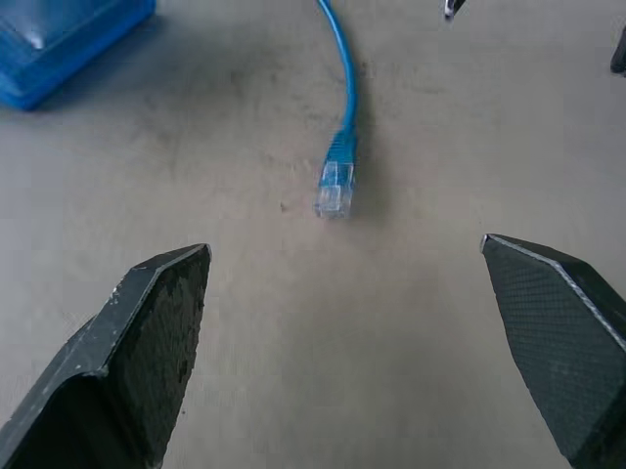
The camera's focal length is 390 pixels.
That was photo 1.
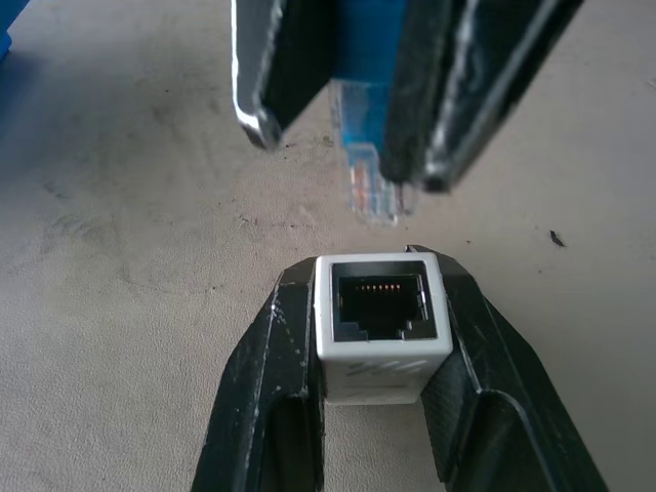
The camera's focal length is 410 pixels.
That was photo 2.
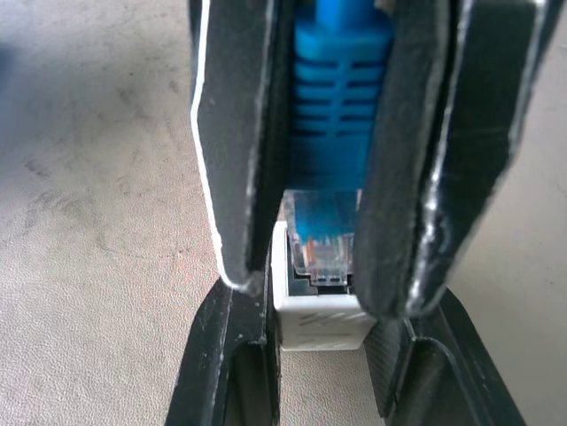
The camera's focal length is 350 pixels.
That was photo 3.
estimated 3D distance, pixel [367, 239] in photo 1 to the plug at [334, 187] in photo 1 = 2.2 centimetres
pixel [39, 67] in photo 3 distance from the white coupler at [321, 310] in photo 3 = 16.1 centimetres
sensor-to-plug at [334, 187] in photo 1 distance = 13.8 centimetres
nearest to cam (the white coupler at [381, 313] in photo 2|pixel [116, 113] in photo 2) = The white coupler at [381, 313] in photo 2
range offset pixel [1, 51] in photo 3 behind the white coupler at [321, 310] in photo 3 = 8.4 centimetres
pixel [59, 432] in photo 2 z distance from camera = 8.7 centimetres
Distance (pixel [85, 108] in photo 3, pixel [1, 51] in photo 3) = 6.1 centimetres
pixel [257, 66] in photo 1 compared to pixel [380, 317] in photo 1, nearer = Pixel [380, 317] in photo 1
